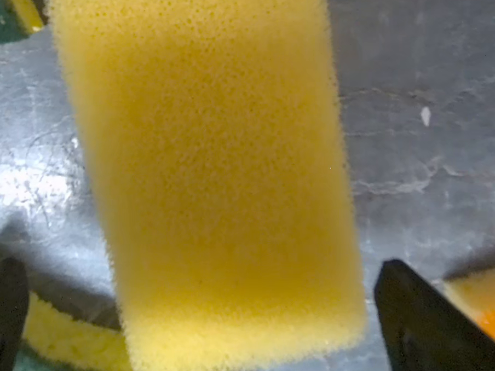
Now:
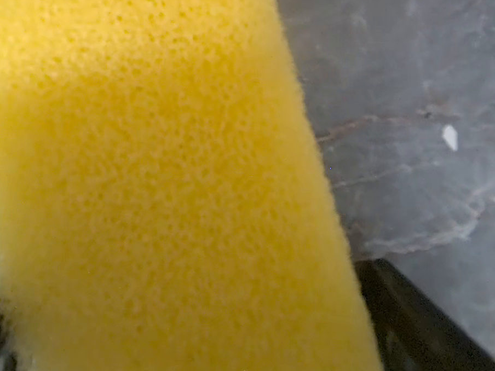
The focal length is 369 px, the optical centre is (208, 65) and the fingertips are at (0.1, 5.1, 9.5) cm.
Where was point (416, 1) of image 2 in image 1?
[423, 14]
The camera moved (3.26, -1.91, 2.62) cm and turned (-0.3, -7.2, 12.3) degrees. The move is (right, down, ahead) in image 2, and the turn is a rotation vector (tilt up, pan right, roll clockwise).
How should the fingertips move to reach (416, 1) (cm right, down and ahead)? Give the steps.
In image 1: (423, 14)
Lens distortion: small
Without the rotation = (423, 14) rotated by (0.3, 7.2, -12.3) degrees = (472, -46)
Disparity in x = 472 - 416 = 56 px
Pixels from centre = 472 - 208 = 264 px
Depth = (focal length * move right - pixels from centre * move ahead) / disparity = (369 * 3.26 - 264 * 2.62) / 56 = (1202.94 - 691.68) / 56 = 511.26 / 56 = 9.1 cm
Right of the camera = (x - centre x) * depth / focal length = (416 - 208) * 9.1 / 369 = 5.1 cm
Down from the camera = (y - centre y) * depth / focal length = (1 - 65) * 9.1 / 369 = -1.6 cm
From the fingertips = (right, down, depth) - fingertips = (5.1, -1.6, 9.1) - (0.1, 5.1, 9.5) = (5.0, -6.7, -0.4) cm
If I closed now, would that point be between the fingertips? no
